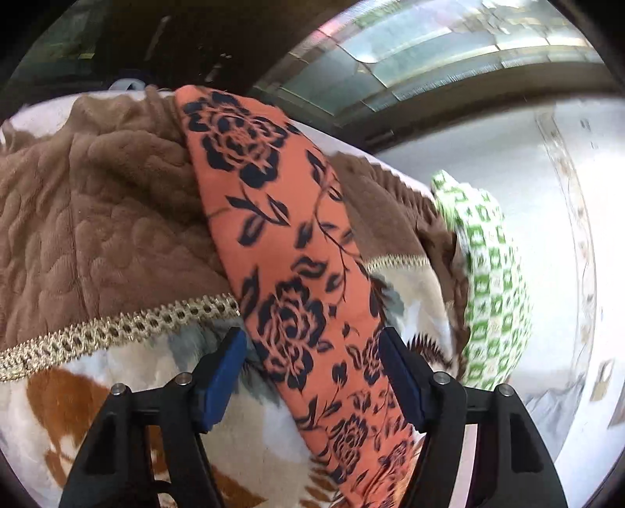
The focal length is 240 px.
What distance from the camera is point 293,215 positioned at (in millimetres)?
158

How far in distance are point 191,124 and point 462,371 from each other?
0.576 meters

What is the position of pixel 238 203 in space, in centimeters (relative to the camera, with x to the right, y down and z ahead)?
(-4.0, -3.6, 12.5)

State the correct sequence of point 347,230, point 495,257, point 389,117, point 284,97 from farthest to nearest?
point 389,117 > point 284,97 > point 495,257 > point 347,230

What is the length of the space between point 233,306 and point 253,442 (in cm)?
9.4

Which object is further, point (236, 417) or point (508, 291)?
point (508, 291)

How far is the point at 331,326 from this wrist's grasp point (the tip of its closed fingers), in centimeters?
5.2

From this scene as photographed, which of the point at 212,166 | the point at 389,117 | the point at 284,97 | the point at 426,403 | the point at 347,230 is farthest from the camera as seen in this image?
the point at 389,117

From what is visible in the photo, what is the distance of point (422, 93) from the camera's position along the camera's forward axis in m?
0.510

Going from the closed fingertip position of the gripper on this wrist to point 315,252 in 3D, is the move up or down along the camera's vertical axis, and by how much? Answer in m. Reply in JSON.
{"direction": "up", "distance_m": 0.046}

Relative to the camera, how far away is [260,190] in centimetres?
13.7

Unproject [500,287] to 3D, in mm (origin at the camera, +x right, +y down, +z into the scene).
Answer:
(388, 39, 377)

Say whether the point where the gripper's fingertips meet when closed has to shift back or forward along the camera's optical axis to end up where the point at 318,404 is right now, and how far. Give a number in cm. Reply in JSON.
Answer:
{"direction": "forward", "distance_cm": 3.0}

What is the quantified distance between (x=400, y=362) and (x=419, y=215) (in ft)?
1.104

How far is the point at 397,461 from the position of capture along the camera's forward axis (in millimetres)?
257

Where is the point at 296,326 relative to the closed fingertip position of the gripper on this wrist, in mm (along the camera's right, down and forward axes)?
(-9, 3, 23)

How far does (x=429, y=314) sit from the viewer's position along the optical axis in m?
0.340

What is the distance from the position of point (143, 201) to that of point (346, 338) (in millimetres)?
178

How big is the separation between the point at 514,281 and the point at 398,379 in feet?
1.670

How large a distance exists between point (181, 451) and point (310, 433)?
135mm

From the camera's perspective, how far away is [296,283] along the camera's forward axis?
6.08 inches

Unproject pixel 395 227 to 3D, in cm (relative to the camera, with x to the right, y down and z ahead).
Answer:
(9.6, -4.7, 26.0)

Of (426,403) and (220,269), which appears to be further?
(220,269)

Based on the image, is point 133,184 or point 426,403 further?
point 133,184

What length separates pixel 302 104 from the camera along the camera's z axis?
0.574 m

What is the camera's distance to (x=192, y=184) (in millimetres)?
108

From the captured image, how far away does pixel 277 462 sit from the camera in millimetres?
135
